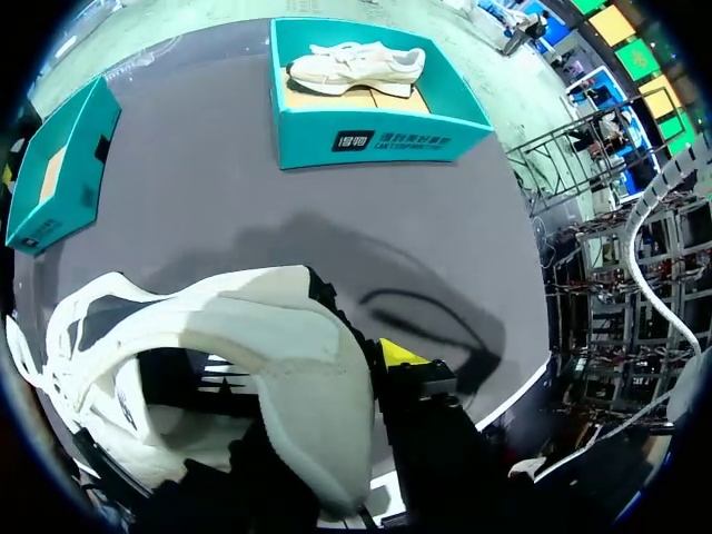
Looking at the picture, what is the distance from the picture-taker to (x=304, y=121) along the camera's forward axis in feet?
0.82

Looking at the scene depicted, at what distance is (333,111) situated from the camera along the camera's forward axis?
245mm

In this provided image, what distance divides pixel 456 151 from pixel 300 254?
0.36 m

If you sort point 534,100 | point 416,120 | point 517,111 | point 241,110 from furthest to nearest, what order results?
point 534,100 → point 517,111 → point 241,110 → point 416,120

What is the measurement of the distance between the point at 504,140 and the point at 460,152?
2165 mm

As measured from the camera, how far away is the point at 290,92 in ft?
1.23

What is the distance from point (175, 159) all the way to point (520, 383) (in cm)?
93.1

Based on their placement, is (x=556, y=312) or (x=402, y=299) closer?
(x=402, y=299)

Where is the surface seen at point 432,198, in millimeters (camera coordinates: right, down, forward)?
(138, -112, 437)

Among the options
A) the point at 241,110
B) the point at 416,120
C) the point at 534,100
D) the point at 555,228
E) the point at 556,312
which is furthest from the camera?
the point at 534,100

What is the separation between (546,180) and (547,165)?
34.9cm

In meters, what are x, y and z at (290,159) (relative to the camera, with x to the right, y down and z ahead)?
(-0.108, -0.148, 0.329)

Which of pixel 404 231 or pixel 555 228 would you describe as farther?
pixel 555 228

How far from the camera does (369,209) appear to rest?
0.39 meters

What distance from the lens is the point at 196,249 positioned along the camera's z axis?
293 mm

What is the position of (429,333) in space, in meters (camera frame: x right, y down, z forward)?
(0.122, 0.137, 0.391)

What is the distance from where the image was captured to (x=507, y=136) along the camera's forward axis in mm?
1945

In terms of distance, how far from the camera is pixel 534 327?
501 millimetres

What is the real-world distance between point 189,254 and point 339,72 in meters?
0.41

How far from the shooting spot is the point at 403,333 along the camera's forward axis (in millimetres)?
375

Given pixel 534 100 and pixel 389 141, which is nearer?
pixel 389 141

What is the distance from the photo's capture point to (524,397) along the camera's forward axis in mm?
1453

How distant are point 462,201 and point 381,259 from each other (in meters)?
0.23
